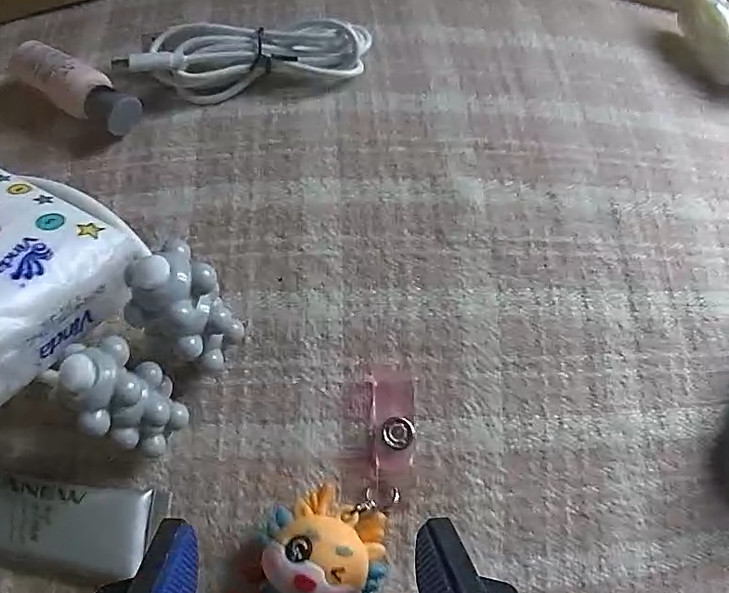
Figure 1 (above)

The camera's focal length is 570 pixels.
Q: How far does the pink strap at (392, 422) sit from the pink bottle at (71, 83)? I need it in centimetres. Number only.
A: 16.2
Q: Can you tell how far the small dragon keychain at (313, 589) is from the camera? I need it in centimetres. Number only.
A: 11.6
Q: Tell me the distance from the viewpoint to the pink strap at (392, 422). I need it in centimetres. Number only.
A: 15.1
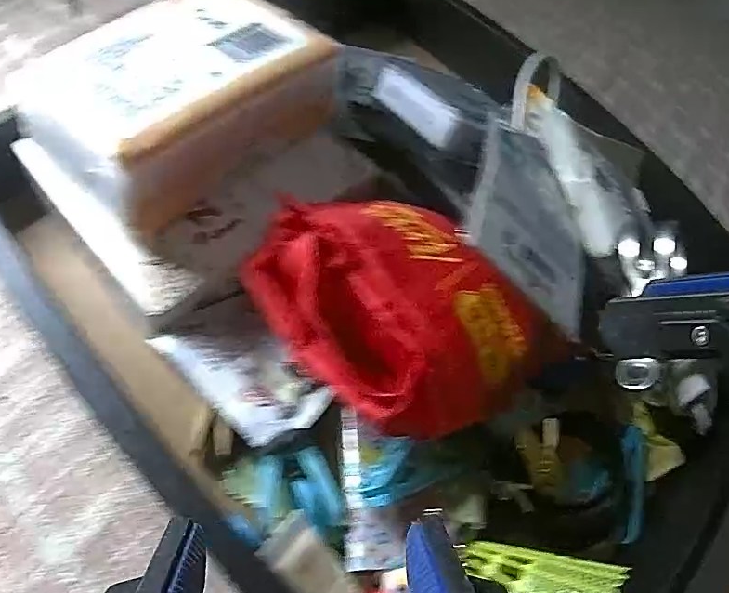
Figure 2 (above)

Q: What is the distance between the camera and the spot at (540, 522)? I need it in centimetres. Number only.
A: 20.8
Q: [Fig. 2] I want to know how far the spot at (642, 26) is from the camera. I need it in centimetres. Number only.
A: 53.0
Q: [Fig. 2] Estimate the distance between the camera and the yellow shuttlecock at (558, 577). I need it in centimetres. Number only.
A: 17.2
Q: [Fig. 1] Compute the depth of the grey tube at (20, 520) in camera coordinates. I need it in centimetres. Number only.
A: 12.9
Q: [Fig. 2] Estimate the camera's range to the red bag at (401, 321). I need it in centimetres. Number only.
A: 17.8
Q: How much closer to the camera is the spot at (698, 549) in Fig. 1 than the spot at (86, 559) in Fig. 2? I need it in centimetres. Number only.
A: 3.7
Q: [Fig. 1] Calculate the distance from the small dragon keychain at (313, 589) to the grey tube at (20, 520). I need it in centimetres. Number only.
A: 8.6
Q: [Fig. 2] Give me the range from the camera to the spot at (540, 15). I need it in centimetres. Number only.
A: 46.1
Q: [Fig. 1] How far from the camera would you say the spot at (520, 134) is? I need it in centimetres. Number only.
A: 19.4
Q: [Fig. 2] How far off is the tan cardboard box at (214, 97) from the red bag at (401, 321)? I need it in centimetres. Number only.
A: 10.1
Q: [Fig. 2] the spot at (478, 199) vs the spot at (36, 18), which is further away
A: spot at (36, 18)
